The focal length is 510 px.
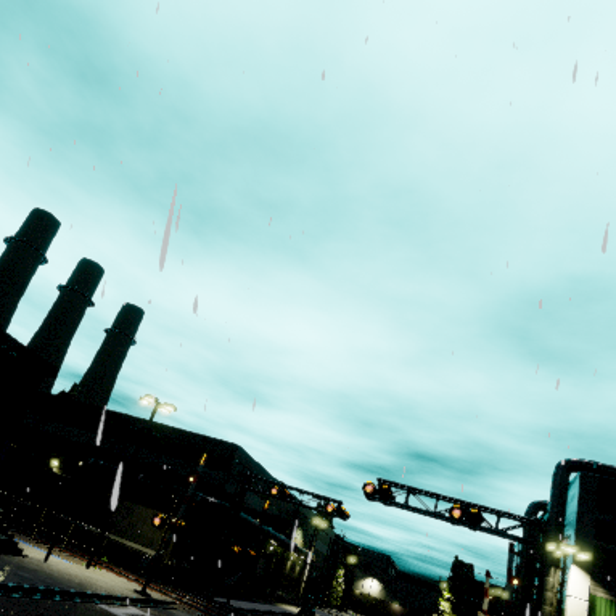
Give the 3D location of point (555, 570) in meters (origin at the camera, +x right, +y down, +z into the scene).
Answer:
(14.92, 16.39, 32.34)

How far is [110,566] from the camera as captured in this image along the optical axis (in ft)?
98.8

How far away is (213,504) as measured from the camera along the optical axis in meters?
36.7

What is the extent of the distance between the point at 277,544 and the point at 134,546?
806 inches

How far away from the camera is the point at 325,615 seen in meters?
66.4

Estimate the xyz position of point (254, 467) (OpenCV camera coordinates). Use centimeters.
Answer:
(-492, 1426, 4382)

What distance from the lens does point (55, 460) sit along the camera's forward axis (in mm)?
42714

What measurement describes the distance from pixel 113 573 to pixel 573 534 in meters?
27.9

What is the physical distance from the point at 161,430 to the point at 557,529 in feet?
97.0

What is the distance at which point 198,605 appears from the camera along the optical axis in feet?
91.9

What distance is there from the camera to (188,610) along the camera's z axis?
25831 millimetres

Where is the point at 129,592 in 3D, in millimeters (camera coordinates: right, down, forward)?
(-8840, 14095, 23503)

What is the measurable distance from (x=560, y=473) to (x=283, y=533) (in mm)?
30745

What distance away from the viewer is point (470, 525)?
24.2 meters

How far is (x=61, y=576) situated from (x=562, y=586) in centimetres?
2739

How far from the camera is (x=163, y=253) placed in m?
1.52

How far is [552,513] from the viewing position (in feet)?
112
